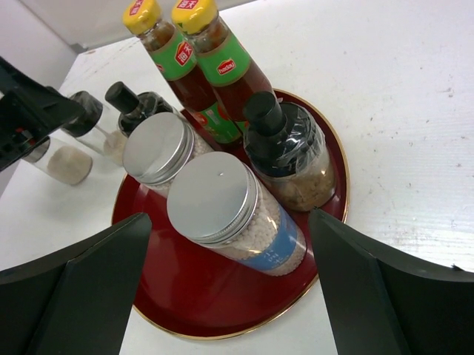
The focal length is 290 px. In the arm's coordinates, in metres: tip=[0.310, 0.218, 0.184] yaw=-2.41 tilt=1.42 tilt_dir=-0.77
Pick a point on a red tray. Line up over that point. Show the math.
Red tray: pixel (198, 295)
Going straight down, the gripper lands at: (241, 227)
Gap right in the image ≈ -0.119 m
Gap up in the image ≈ -0.006 m
Image right, in the arm's axes = (cos(yaw), sin(yaw)) = (cos(-2.41), sin(-2.41)) = (-0.744, -0.668)
Image up, in the arm's axes = (-sin(yaw), cos(yaw)) = (0.668, -0.744)
Move = gap right × image right + gap up × image up = -0.119 × (-0.744, -0.668) + (-0.006) × (0.668, -0.744) = (0.085, 0.084) m
Target = tip + move = (0.310, 0.218) + (0.085, 0.084) = (0.395, 0.302) m
Distance to move = √(0.085² + 0.084²) = 0.120 m
Lined up to begin with (within 0.02 m)? 0.120 ≥ 0.02, so no
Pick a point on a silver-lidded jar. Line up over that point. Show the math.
Silver-lidded jar: pixel (219, 206)
Going straight down, the gripper lands at: (241, 227)
Gap right in the image ≈ -0.011 m
Gap up in the image ≈ 0.012 m
Image right, in the arm's axes = (cos(yaw), sin(yaw)) = (cos(-2.41), sin(-2.41)) = (-0.744, -0.668)
Image up, in the arm's axes = (-sin(yaw), cos(yaw)) = (0.668, -0.744)
Move = gap right × image right + gap up × image up = -0.011 × (-0.744, -0.668) + 0.012 × (0.668, -0.744) = (0.016, -0.002) m
Target = tip + move = (0.310, 0.218) + (0.016, -0.002) = (0.326, 0.216) m
Distance to move = √(0.016² + (-0.002)²) = 0.016 m
Lined up to begin with (within 0.02 m)? 0.016 < 0.02, so yes
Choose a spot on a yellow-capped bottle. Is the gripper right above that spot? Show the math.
Yellow-capped bottle: pixel (231, 70)
Going straight down, the gripper lands at: (241, 227)
Gap right in the image ≈ -0.007 m
Gap up in the image ≈ 0.135 m
Image right, in the arm's axes = (cos(yaw), sin(yaw)) = (cos(-2.41), sin(-2.41)) = (-0.744, -0.668)
Image up, in the arm's axes = (-sin(yaw), cos(yaw)) = (0.668, -0.744)
Move = gap right × image right + gap up × image up = -0.007 × (-0.744, -0.668) + 0.135 × (0.668, -0.744) = (0.095, -0.096) m
Target = tip + move = (0.310, 0.218) + (0.095, -0.096) = (0.405, 0.122) m
Distance to move = √(0.095² + (-0.096)²) = 0.135 m
Lined up (within 0.02 m)? 0.135 ≥ 0.02, so no
